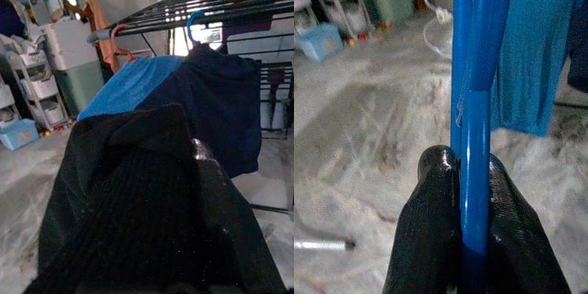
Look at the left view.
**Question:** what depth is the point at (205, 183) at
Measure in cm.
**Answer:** 6.4 cm

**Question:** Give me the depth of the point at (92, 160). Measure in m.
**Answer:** 0.068 m

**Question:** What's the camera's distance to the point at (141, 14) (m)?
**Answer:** 0.766 m

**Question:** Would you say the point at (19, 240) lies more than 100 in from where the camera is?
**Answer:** no

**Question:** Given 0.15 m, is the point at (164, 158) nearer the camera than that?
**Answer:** yes

